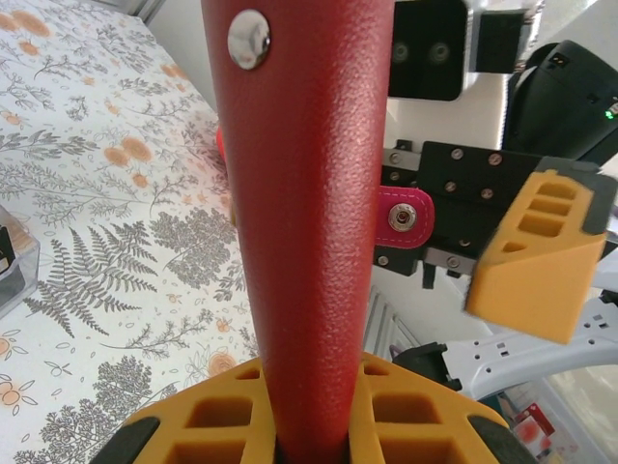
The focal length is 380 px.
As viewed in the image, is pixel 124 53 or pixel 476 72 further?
pixel 124 53

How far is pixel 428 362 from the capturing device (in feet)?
1.494

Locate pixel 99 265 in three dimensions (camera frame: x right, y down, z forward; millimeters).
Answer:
(-196, 32, 361)

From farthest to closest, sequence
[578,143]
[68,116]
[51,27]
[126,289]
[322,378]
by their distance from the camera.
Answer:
[51,27] → [68,116] → [126,289] → [578,143] → [322,378]

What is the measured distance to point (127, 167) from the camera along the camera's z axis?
0.465 m

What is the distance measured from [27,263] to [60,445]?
0.439 ft

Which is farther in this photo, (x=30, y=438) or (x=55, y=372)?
(x=55, y=372)

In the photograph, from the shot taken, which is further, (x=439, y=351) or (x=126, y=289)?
(x=439, y=351)

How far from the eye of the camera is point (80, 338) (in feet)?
1.016

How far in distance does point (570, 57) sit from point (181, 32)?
763mm

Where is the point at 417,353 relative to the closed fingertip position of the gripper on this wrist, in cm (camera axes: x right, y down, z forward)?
(13.6, 11.4, 37.1)

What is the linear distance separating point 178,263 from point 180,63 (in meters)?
0.530

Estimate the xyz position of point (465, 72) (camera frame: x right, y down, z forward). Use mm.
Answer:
(68, -68, 159)

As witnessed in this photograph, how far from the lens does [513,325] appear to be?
0.102 meters

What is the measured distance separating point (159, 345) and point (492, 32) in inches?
13.91

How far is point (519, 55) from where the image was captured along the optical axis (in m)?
0.151

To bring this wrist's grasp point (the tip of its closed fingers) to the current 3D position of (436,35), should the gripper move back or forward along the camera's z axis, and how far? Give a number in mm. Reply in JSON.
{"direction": "forward", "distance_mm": 63}

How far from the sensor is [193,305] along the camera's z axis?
1.375 ft

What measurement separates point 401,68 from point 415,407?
5.90 inches

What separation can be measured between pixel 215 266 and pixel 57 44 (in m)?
0.359

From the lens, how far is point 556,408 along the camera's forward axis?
0.802 meters

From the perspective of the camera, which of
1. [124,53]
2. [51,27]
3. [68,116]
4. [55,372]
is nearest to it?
[55,372]

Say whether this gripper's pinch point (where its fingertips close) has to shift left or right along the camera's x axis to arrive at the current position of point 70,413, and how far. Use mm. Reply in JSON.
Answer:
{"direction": "left", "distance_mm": 174}

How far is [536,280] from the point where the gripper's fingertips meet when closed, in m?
0.063

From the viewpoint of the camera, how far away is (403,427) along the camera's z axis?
60 mm

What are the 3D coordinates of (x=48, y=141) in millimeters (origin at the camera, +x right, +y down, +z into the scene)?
(-270, -95, 397)

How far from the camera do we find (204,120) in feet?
2.223
